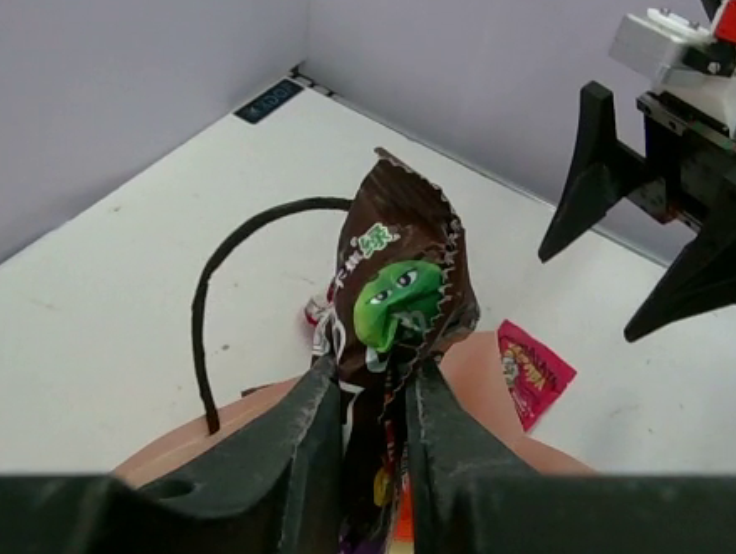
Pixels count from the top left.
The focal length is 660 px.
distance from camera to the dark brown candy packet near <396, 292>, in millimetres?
131 millimetres.
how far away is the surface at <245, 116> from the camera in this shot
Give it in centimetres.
82.9 centimetres.
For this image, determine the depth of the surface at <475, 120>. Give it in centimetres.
85.0 centimetres.
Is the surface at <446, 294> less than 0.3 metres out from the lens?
Yes.
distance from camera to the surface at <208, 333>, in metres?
0.612 metres.
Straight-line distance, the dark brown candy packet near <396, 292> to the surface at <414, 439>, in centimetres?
4.0 centimetres.
